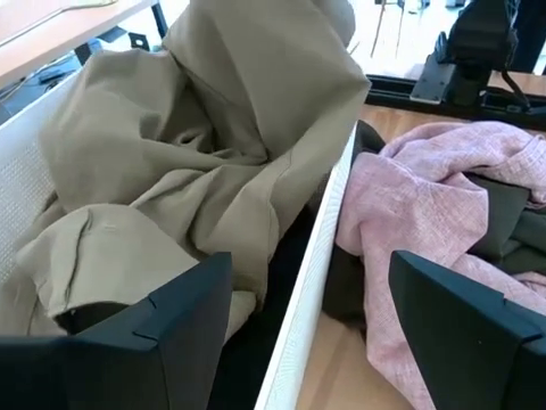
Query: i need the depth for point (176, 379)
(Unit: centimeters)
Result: approx. 6.6cm
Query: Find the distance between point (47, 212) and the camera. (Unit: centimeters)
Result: approx. 34.9cm
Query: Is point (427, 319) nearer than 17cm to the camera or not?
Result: yes
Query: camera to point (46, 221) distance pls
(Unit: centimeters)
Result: approx. 34.4cm
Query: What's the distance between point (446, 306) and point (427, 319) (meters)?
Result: approx. 0.009m
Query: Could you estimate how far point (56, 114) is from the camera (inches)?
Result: approx. 13.3in
